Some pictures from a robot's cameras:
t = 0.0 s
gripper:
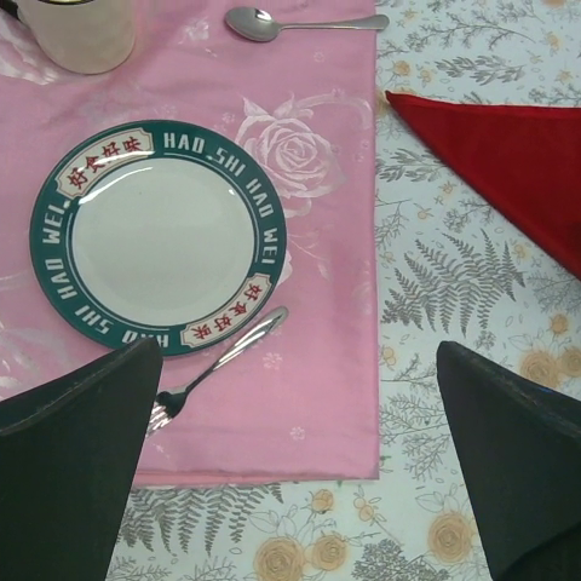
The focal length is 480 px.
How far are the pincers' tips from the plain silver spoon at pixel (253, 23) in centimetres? 40.9
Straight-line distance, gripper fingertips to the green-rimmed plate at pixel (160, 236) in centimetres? 28.0
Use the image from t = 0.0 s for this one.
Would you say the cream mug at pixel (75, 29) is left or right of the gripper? left
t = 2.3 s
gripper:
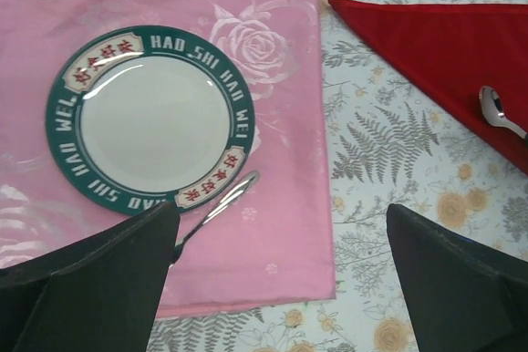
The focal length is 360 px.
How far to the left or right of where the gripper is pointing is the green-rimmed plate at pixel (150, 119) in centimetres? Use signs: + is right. -13.9
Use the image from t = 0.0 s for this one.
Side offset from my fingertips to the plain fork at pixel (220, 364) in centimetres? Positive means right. -6.5
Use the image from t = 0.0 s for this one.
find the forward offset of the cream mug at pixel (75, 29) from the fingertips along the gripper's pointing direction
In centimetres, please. 31.1
